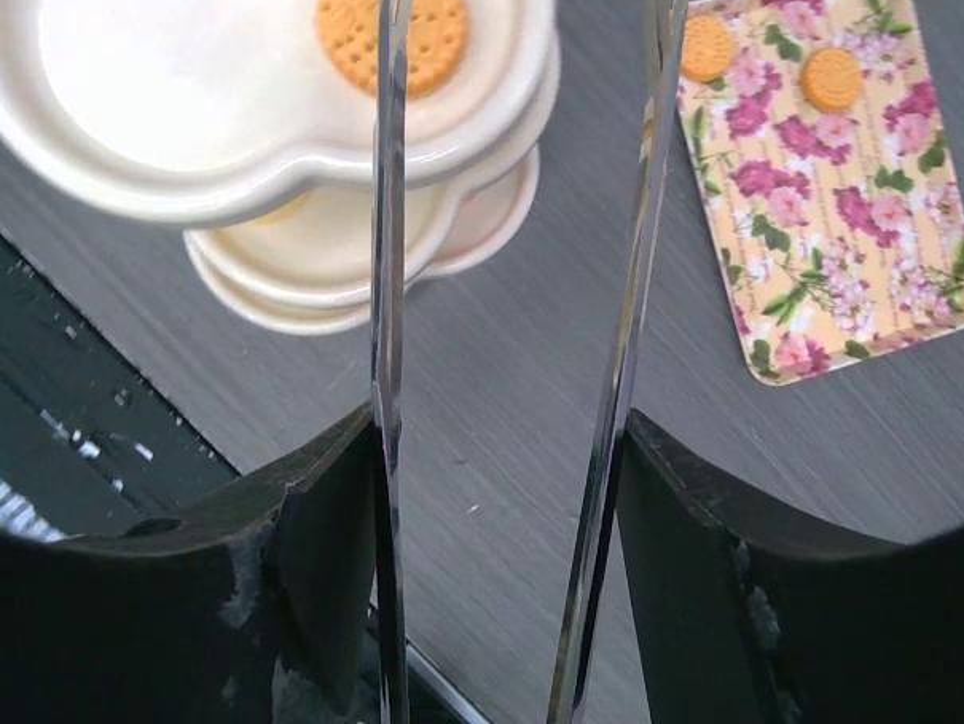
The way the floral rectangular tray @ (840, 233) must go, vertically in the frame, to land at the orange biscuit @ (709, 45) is up.
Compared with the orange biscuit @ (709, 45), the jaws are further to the left in the image.
